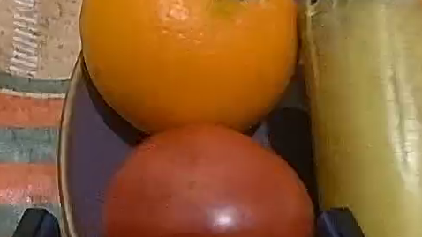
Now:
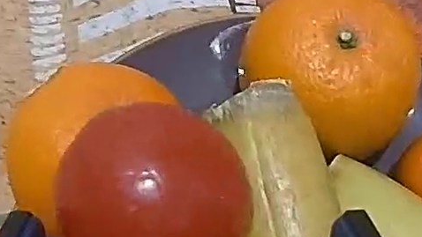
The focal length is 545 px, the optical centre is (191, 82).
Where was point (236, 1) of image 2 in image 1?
out of view
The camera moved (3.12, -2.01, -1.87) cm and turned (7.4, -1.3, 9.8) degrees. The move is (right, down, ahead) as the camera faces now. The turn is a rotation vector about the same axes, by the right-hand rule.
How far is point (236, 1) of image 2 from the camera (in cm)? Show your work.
Match in image 1: out of view, so can't triangulate
Depth by eye ≈ 26.1 cm
